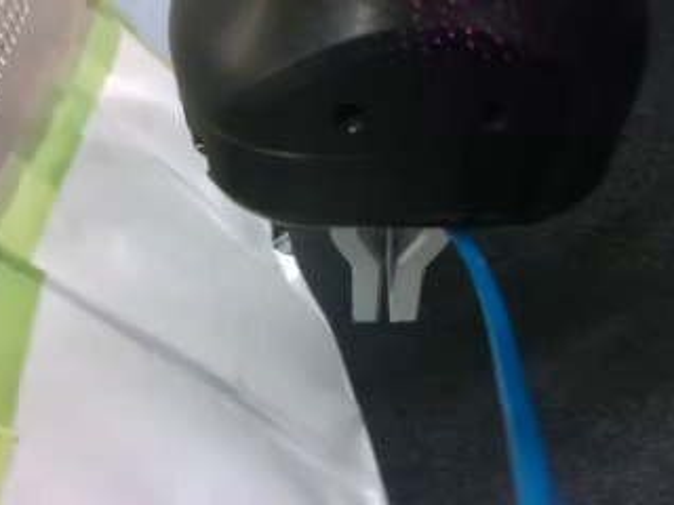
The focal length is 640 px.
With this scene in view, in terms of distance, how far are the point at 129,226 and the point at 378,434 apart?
12.79 inches

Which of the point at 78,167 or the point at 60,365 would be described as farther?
the point at 78,167

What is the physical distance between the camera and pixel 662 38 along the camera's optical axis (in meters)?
0.64

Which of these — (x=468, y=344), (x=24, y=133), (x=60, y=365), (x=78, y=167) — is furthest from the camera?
(x=468, y=344)

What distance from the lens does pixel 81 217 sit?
482mm

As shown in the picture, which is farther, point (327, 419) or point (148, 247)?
point (327, 419)

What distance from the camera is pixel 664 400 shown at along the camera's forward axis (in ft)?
1.61

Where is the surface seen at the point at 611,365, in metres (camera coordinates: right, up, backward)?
(0.237, -0.097, -0.550)

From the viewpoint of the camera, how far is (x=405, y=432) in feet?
2.12

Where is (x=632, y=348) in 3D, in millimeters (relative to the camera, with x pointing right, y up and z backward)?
(252, -82, -546)

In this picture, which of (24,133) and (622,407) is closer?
(24,133)

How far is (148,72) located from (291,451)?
451 millimetres

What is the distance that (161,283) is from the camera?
521mm

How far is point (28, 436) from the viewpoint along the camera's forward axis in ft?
1.11

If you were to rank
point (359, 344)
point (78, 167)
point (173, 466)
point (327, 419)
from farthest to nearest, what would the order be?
point (359, 344) → point (327, 419) → point (78, 167) → point (173, 466)

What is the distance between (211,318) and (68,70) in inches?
10.18

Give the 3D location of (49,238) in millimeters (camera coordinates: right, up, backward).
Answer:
(-196, 9, -439)

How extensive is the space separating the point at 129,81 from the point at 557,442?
0.54 metres

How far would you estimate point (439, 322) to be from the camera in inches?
26.94

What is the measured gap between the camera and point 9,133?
466 millimetres

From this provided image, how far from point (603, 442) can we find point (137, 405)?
0.36 metres

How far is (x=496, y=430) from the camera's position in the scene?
1.965 ft

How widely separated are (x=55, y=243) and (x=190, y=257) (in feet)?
0.53
